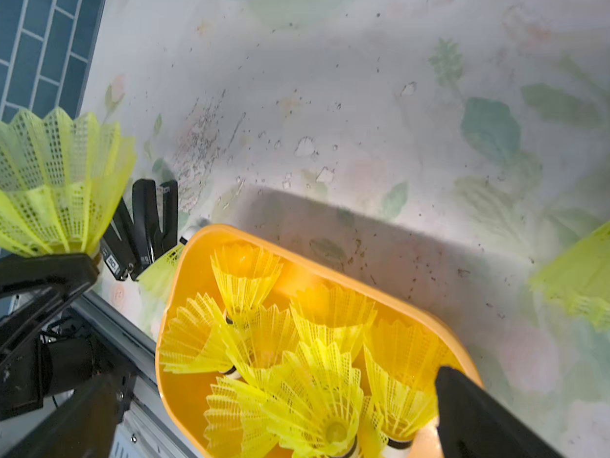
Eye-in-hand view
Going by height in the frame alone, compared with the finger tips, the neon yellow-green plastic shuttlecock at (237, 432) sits lower.
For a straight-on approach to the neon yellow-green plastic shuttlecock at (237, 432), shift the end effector 1 in left and 7 in down.
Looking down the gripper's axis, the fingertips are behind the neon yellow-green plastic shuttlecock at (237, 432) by 3 in.
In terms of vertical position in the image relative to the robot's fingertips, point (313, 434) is further down.
